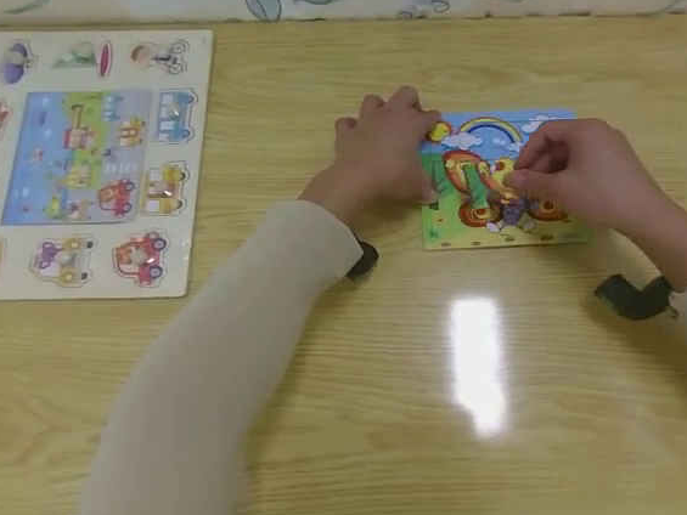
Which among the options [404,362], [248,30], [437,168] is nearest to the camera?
[404,362]

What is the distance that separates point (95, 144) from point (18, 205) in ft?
0.291

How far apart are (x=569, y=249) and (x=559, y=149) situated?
0.105 metres

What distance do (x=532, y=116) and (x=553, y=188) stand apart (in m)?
0.153

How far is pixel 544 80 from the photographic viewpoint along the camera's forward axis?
0.539m

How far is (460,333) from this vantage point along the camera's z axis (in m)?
2.201

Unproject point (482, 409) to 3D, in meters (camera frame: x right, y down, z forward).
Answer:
(0.507, 0.613, 2.005)

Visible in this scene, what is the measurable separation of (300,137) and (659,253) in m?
0.342

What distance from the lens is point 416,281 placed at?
19.25 inches

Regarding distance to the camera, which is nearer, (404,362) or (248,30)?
(404,362)

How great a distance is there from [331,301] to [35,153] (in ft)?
1.034

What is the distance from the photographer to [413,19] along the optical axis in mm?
581

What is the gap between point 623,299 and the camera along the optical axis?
40.7 cm

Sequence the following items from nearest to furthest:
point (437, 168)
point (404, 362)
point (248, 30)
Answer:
point (404, 362) → point (437, 168) → point (248, 30)

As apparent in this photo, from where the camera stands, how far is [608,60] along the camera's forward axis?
0.538m

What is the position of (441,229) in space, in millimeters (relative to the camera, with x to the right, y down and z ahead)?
(87, -28, 497)

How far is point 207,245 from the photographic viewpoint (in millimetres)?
523

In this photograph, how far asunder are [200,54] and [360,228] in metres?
0.257

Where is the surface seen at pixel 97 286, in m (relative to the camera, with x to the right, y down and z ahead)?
(-0.206, 0.028, 0.516)

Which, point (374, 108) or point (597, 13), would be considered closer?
point (374, 108)

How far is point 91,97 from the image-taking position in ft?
1.906

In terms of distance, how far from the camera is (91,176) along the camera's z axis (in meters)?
0.551

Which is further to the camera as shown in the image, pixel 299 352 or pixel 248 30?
pixel 248 30
